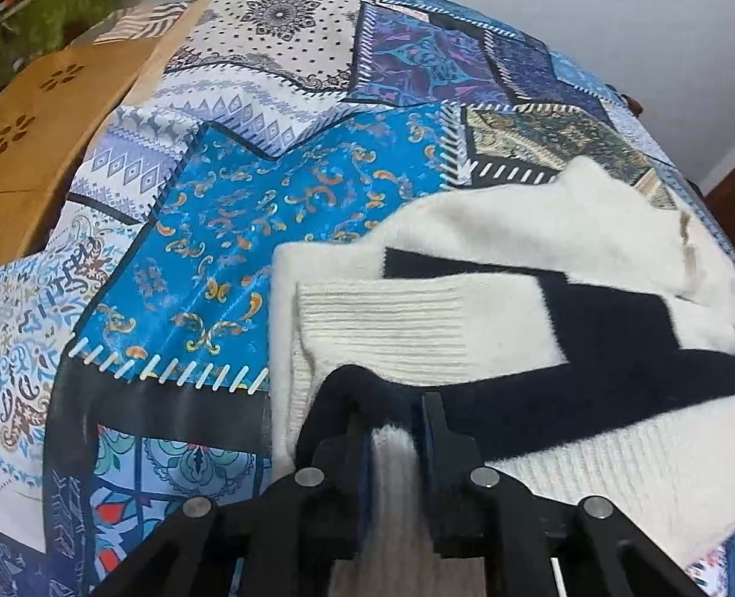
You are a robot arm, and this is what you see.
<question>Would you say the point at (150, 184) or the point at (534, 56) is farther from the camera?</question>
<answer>The point at (534, 56).</answer>
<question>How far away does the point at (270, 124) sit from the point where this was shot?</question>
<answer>Approximately 32.8 centimetres.</answer>
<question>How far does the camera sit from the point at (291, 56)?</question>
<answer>Approximately 37.6 centimetres.</answer>
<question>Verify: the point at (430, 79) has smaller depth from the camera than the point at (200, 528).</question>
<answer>No.</answer>
